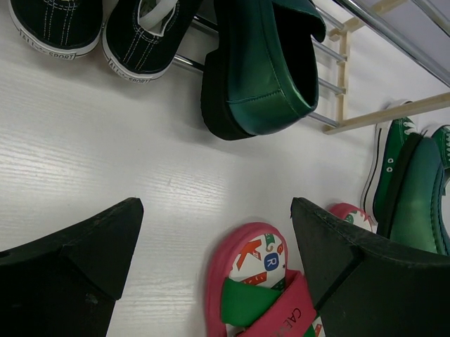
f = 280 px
Query: If the arm jogs its gripper a bit to the left in the camera image, does that move it away from or toward the chrome rod at (383, 28)?
A. toward B. away from
Result: B
Query: Scanning this image left to right, as in English, would you reach the black sneaker at (61, 28) after or before the centre?
A. after B. before
Result: B
Query: If the arm picks up the flip-flop at (260, 296) and sets it down on the chrome rod at (383, 28), is its sideways motion in the image leftward?
A. yes B. no
Result: B
Query: A curtain drawn sideways across the camera's view hides the black sneaker at (61, 28) sooner than the flip-flop at (260, 296). Was it drawn from the left or right?
A. left B. right
Result: A
Query: If objects in the photo were listed from top to bottom, which of the dark teal slip-on at (260, 87) or the black sneaker at (61, 28) would come earlier?
A. the black sneaker B. the dark teal slip-on
Result: A
